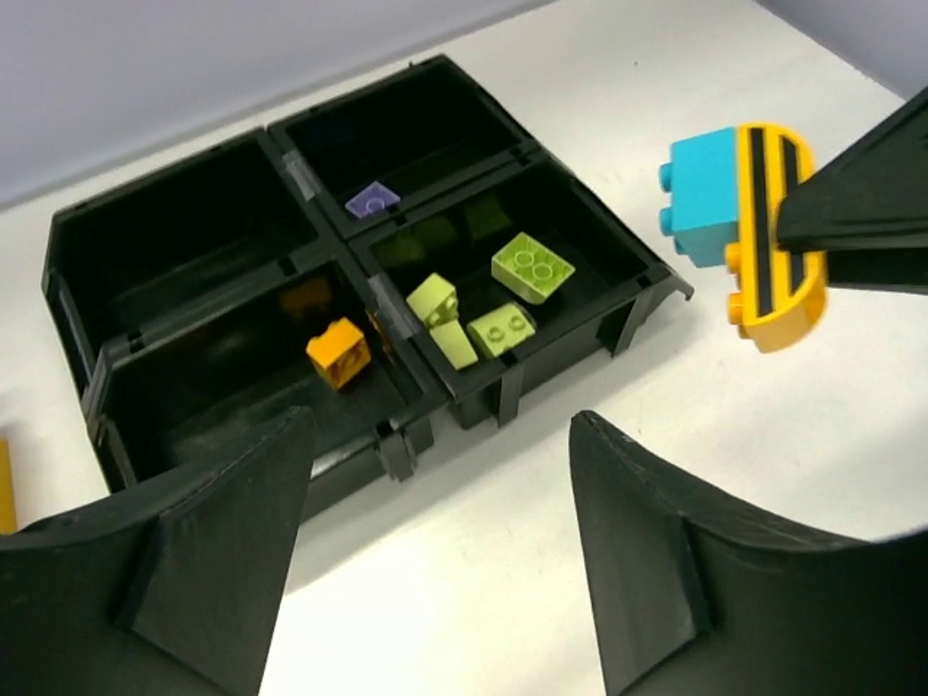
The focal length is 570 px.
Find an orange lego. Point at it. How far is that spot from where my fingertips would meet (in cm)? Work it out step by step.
Where the fingertips would meet: pixel (437, 421), depth ≈ 14.9 cm
Orange lego: pixel (340, 354), depth ≈ 33.9 cm
Forward = object depth - fingertip depth = 33.9 - 14.9 = 19.0 cm
Right of the fingertips ≈ -6.5 cm
Down from the fingertips ≈ -1.8 cm
Straight-line distance = sqrt(forward^2 + right^2 + down^2) = sqrt(19.0^2 + (-6.5)^2 + (-1.8)^2) = 20.2 cm
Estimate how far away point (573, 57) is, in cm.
52.5
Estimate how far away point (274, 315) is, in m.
0.327
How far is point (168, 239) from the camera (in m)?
0.392
